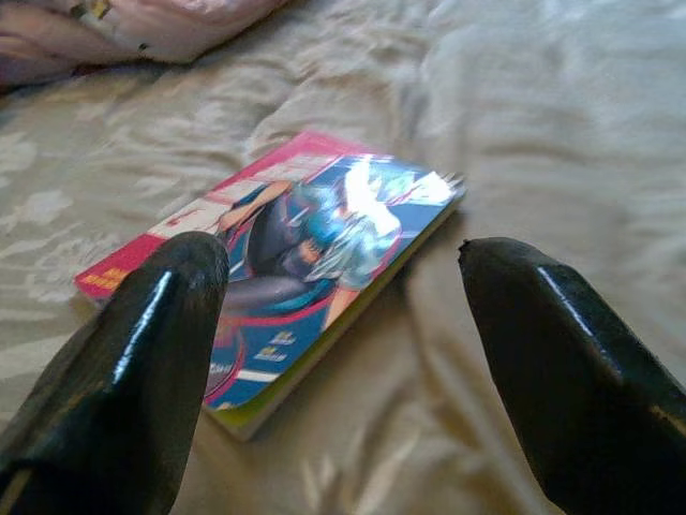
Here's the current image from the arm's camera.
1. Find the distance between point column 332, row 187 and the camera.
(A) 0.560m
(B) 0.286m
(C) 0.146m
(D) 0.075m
B
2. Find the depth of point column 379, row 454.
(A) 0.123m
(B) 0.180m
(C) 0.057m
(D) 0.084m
B
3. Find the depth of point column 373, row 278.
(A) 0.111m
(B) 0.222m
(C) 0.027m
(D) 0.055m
B
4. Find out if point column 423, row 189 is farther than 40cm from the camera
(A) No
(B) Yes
A
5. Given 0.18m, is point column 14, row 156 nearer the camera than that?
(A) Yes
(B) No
B
